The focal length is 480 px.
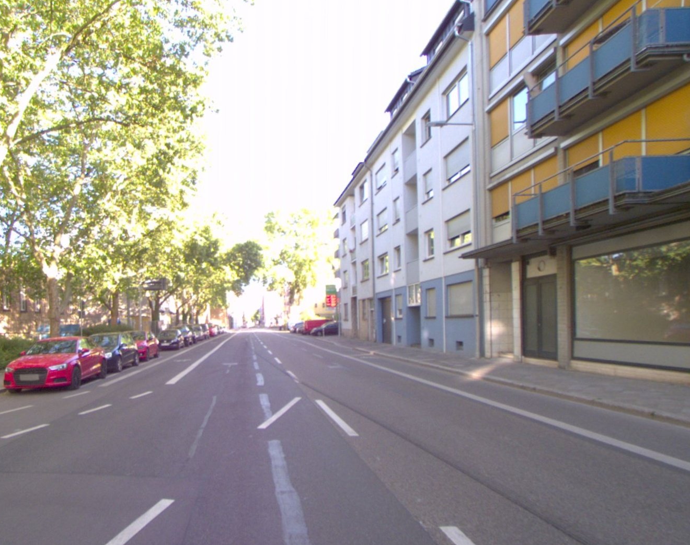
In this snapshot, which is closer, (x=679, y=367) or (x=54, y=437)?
(x=54, y=437)

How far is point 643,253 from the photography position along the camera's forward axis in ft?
40.4

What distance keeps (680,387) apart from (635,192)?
13.4ft

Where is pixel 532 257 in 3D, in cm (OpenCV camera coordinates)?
(543, -33, 1633)

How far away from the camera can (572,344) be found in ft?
47.3

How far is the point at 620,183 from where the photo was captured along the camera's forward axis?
10860 millimetres

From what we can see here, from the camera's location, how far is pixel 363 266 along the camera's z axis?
3767cm

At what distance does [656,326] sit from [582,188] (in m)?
5.44

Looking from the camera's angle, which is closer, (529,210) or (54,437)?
(54,437)

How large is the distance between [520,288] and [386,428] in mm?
10400

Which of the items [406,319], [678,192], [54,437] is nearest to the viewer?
[54,437]

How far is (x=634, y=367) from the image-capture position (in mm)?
12340

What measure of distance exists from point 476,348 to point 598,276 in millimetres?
5671

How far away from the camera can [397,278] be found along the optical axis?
2901 centimetres

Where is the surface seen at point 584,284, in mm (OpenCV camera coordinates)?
(6115, 465, 14535)

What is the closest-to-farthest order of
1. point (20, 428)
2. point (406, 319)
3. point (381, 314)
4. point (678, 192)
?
point (20, 428) < point (678, 192) < point (406, 319) < point (381, 314)

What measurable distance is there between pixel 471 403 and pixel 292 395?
12.1 ft

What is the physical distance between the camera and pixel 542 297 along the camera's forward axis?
15728 millimetres

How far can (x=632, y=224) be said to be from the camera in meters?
12.5

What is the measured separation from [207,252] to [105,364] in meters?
18.6

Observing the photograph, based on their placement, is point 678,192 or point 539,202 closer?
point 678,192

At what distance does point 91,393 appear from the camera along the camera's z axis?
11.1 metres

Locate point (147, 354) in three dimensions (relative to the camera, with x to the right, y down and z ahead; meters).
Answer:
(-9.18, 3.77, 20.36)
